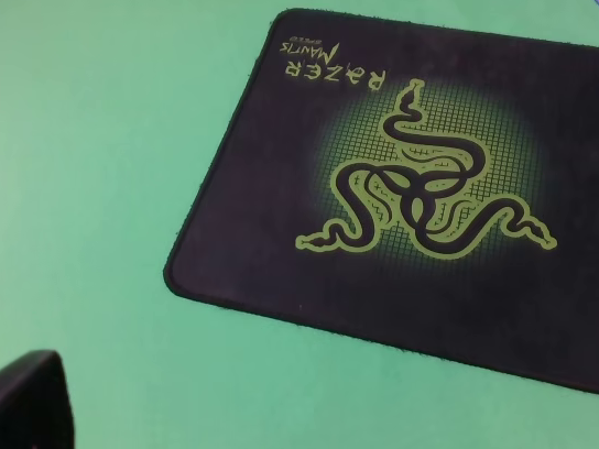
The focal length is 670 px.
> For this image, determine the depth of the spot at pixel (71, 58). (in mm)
Estimated at 502 mm.
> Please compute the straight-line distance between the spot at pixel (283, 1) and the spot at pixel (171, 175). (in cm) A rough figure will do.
It's about 17 cm.
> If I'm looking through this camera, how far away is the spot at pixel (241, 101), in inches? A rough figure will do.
It's about 18 in away.
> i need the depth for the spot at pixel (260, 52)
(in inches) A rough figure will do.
About 19 in.
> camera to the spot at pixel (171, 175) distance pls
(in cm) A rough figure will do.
The camera is 44 cm from the spot at pixel (171, 175).
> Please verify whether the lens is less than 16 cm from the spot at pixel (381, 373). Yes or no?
No
